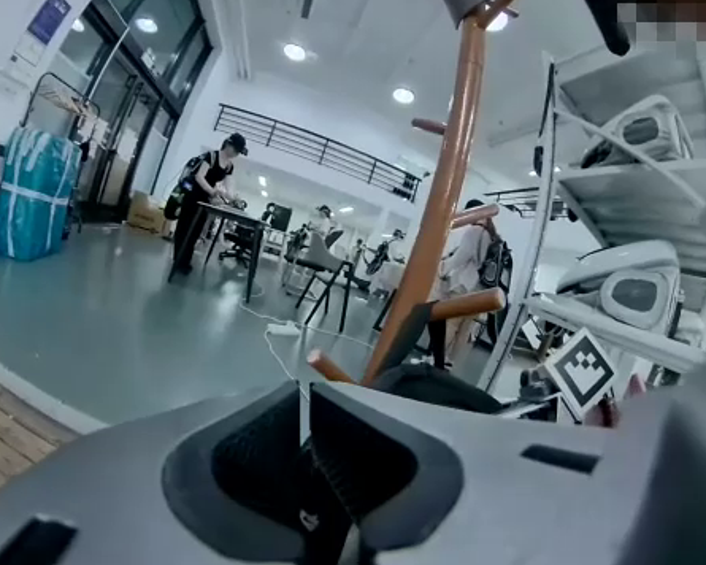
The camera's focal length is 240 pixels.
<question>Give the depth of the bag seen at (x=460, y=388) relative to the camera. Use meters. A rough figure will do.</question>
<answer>Approximately 0.2 m.</answer>
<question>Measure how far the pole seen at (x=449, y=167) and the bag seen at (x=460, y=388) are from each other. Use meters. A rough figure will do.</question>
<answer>Approximately 0.2 m.</answer>
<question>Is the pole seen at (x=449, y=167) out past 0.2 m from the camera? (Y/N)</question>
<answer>Y.</answer>
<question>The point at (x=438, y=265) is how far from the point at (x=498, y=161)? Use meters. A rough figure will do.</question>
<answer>Approximately 7.3 m.</answer>
